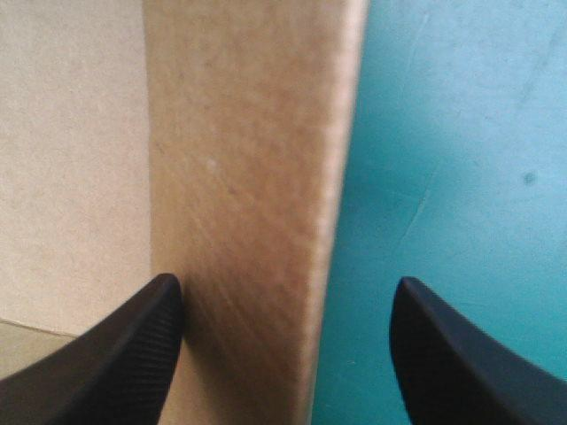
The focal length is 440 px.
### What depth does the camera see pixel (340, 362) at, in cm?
~19.6 cm

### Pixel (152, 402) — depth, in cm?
~10.0 cm

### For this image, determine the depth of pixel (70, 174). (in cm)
~19.5 cm

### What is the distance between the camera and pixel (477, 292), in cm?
~17.4 cm

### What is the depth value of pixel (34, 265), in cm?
~21.3 cm

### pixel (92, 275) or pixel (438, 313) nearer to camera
pixel (438, 313)

